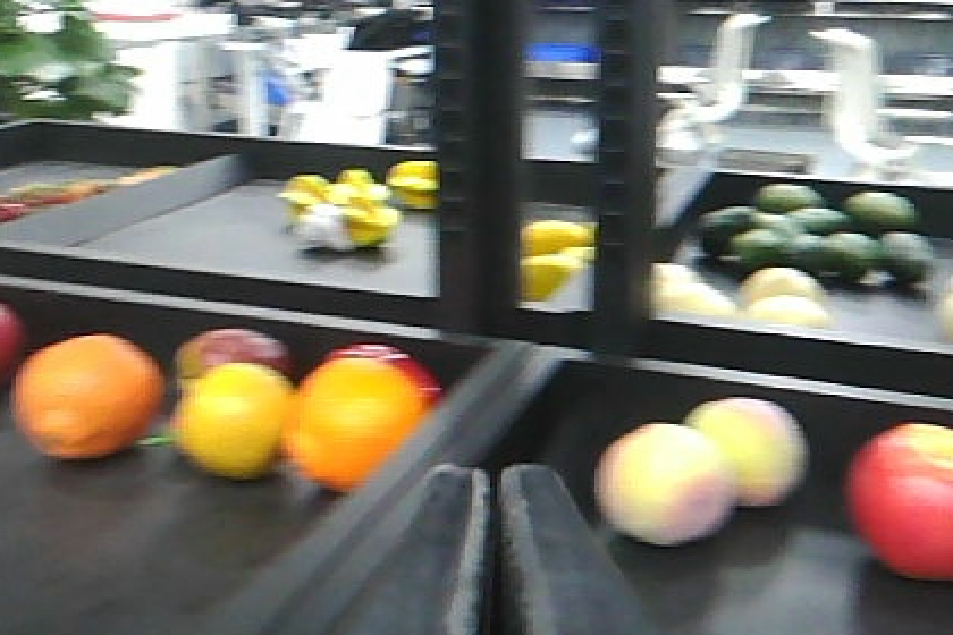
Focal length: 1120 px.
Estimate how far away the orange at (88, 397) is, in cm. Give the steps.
Actual span ≈ 9.0 cm
Endpoints: (88, 334), (88, 456)
Apparent span = 456 - 334 = 122 px
Depth = focal length × actual span / apparent span = 1120 × 9.0 / 122 = 82.6 cm
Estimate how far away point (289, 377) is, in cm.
91.4
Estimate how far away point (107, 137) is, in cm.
191.6
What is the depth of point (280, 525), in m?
0.74
